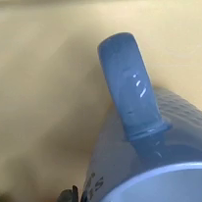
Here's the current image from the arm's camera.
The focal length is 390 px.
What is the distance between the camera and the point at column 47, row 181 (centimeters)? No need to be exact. 21 cm
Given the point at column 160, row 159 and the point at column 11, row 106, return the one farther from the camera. The point at column 11, row 106
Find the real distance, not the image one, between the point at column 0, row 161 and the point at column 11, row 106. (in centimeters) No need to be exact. 3 cm
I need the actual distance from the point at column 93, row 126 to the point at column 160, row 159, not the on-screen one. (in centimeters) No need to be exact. 10 cm
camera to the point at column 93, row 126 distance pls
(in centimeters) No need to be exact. 21 cm
